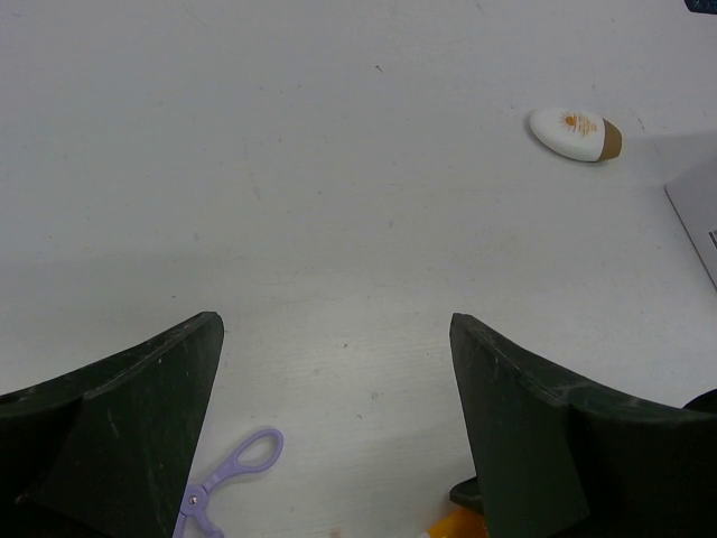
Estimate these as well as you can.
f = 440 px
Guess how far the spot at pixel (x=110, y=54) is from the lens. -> 39.8 centimetres
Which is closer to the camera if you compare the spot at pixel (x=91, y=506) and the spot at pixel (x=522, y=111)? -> The spot at pixel (x=91, y=506)
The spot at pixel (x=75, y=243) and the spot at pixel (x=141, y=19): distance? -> 23.5 centimetres
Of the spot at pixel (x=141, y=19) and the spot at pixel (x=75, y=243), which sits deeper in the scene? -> The spot at pixel (x=141, y=19)
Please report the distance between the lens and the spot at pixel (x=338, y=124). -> 42.2 centimetres
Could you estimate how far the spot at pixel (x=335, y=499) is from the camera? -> 31.3 centimetres
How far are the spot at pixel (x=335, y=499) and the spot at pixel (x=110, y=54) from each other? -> 42.6 centimetres
